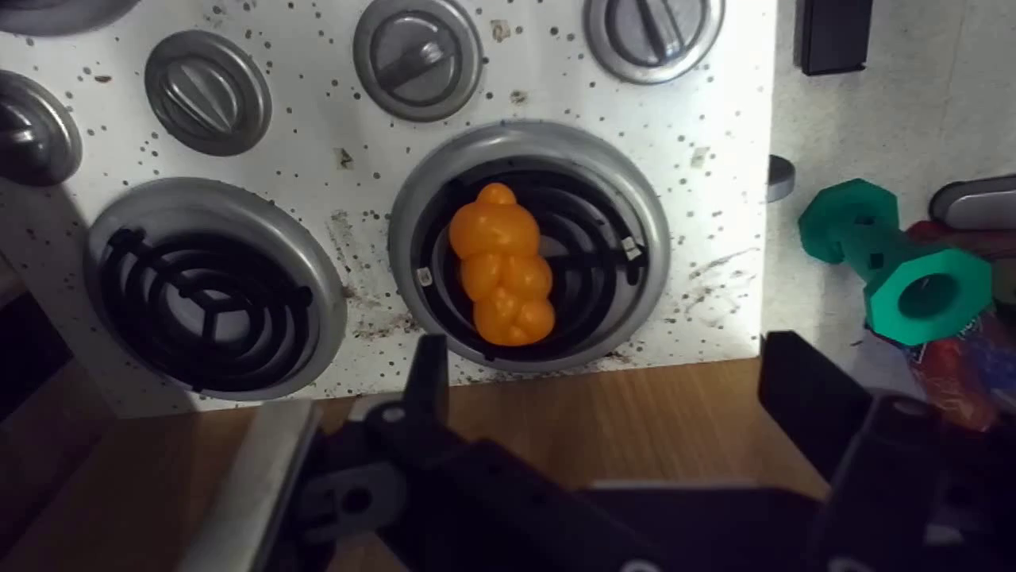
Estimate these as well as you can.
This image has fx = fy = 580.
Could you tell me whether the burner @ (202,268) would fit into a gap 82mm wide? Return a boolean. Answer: False
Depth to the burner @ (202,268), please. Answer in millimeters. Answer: 291
